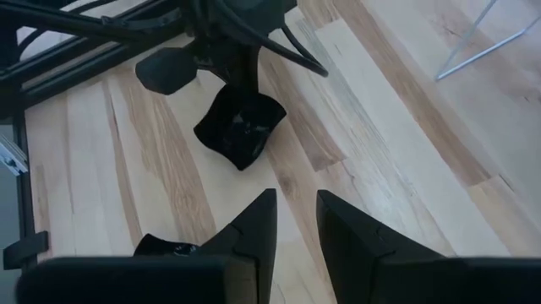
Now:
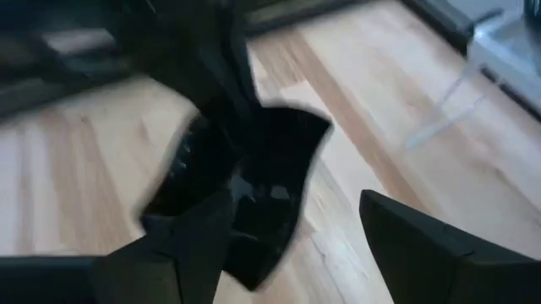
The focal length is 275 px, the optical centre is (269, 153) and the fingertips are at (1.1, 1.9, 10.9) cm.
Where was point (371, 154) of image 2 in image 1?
[402, 87]
